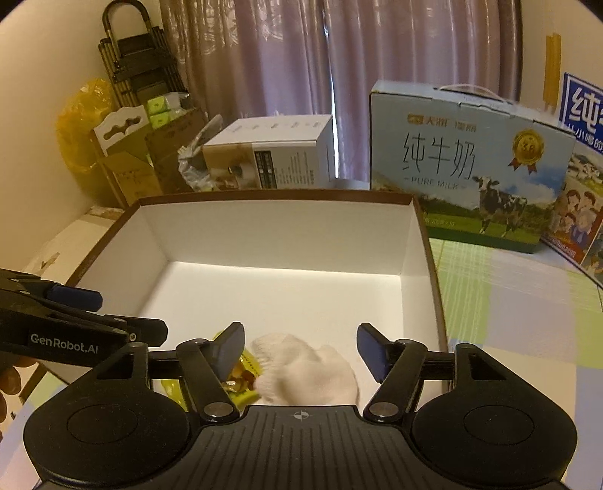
**Does point column 364, row 166 or point column 134, row 277 sit farther from the camera?
a: point column 134, row 277
b: point column 364, row 166**
b

**distance from camera to point column 210, row 387?
a: 40mm
b: 67mm**
b

**When you look at this photo, can you tell me which of the two, point column 253, row 77 or point column 488, row 255, is positioned farther away from the camera that took it?
a: point column 253, row 77
b: point column 488, row 255**
a

**What is the direct line distance between point column 343, row 153 and point column 253, row 77?
a: 193mm
b: 352mm
c: 640mm
d: 106mm**
c

**Is it the case that point column 343, row 153 lies farther from the camera than point column 249, row 368?
a: No
b: Yes**
b

